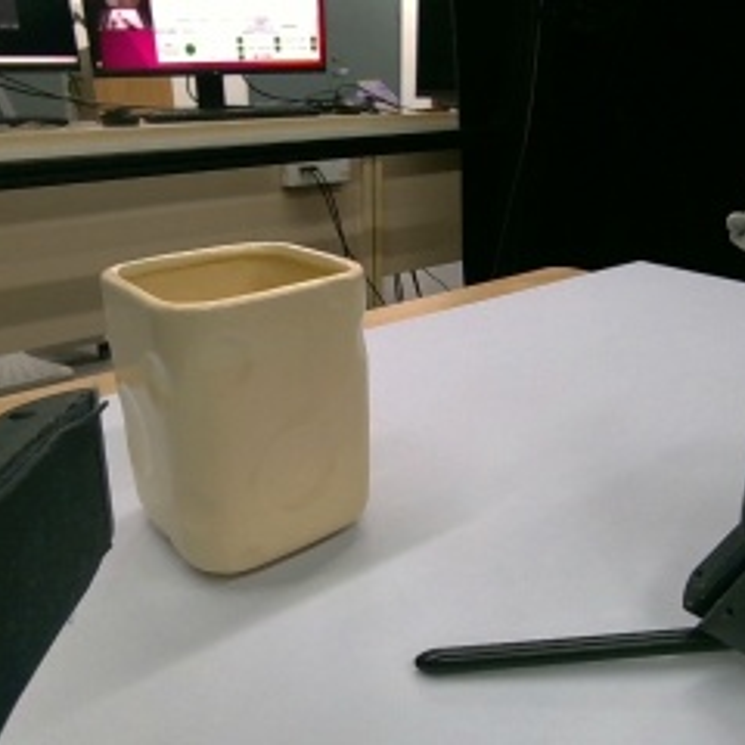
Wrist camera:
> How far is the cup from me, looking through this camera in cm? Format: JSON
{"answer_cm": 21.7}
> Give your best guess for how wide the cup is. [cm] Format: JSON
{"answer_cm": 9.6}
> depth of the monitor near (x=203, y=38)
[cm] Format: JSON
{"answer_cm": 173.3}
